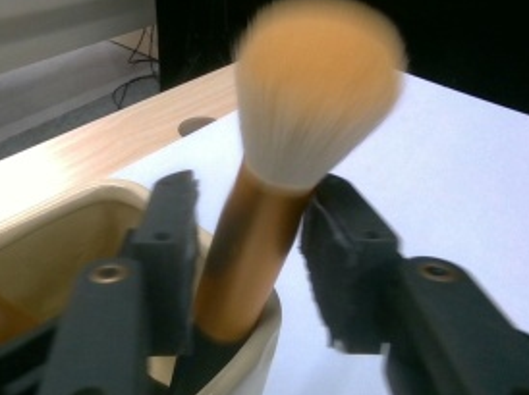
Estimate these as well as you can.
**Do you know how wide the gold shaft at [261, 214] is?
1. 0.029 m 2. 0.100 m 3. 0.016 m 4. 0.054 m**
3.

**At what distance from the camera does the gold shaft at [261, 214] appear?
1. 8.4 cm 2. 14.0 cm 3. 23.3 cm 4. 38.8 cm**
1.

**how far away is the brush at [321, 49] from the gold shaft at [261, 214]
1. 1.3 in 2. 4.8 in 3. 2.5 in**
1.

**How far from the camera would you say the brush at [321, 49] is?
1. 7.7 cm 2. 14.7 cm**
1.

